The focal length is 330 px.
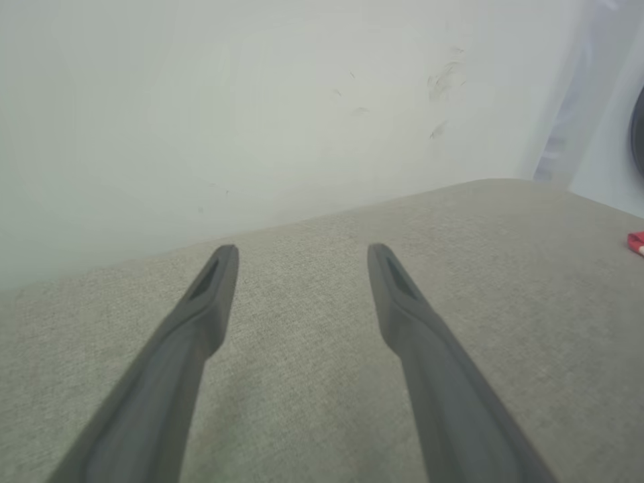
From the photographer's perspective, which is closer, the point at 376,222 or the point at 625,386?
the point at 625,386

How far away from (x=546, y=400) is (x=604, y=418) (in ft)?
0.08

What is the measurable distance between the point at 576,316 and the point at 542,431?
101mm

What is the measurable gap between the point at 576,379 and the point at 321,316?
0.14 m

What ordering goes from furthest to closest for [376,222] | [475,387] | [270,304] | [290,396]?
[376,222] > [270,304] > [290,396] > [475,387]

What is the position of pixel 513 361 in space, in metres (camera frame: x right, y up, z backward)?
(0.101, -0.064, -0.177)

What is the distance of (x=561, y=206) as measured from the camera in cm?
39.7

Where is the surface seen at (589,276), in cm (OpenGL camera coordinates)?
(20.5, -2.7, -25.3)

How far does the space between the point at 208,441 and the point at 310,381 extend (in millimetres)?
50

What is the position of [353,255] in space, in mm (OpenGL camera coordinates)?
(24, -11, -264)

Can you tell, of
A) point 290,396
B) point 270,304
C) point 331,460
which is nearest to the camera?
point 331,460

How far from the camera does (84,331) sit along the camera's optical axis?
18.2cm

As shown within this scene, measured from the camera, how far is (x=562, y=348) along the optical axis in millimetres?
187

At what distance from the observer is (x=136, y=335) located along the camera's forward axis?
0.593 ft

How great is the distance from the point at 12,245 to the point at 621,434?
51.7 centimetres

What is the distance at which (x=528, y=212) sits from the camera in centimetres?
36.6

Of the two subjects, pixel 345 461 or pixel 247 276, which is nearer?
pixel 345 461

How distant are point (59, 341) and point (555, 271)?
33.7 centimetres

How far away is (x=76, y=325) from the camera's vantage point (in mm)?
186

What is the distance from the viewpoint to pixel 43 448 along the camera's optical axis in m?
0.12

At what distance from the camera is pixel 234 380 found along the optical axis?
0.520 ft

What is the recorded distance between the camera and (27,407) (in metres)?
0.14

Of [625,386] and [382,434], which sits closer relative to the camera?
[382,434]
